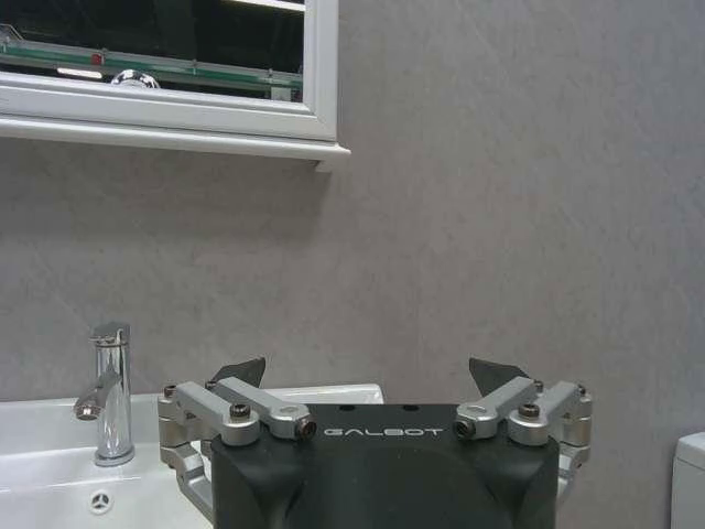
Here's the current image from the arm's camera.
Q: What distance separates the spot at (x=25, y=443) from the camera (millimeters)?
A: Looks like 599 millimetres.
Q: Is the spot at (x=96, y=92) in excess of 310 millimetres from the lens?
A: yes
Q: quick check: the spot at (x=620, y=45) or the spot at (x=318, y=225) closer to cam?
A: That would be the spot at (x=318, y=225).
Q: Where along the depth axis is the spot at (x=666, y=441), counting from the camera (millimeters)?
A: Around 932 millimetres.
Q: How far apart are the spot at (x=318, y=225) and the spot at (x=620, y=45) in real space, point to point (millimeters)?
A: I get 726 millimetres.
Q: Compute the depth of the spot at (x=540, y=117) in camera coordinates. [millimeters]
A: Around 826 millimetres.
